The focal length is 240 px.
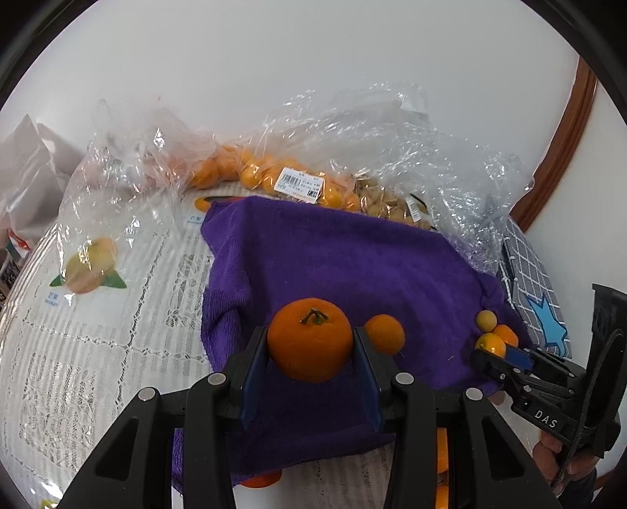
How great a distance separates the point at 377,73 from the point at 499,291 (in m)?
0.365

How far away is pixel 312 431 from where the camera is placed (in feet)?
0.396

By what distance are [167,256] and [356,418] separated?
7.77 inches

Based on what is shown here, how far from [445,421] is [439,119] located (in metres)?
0.465

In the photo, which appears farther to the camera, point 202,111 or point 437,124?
point 437,124

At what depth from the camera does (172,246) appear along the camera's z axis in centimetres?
19.5

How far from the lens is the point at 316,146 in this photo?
0.309 m

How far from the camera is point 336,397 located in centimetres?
14.2

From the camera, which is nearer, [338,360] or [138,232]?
[338,360]

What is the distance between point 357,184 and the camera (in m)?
0.333

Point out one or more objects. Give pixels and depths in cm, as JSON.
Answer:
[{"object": "stemmed orange", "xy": [310, 352], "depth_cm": 9.9}, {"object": "purple towel", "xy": [333, 266], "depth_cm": 23.1}, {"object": "smaller orange", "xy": [384, 335], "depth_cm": 15.9}]

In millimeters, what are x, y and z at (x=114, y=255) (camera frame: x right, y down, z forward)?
(-177, -14, 164)

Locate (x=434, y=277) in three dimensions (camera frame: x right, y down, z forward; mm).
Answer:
(153, 7, 272)

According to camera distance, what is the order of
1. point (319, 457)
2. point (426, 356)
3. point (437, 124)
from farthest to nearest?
point (437, 124), point (426, 356), point (319, 457)

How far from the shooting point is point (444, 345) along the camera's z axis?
197mm

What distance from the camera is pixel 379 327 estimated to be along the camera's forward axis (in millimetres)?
162

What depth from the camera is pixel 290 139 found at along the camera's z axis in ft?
0.977

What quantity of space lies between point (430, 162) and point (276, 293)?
295mm
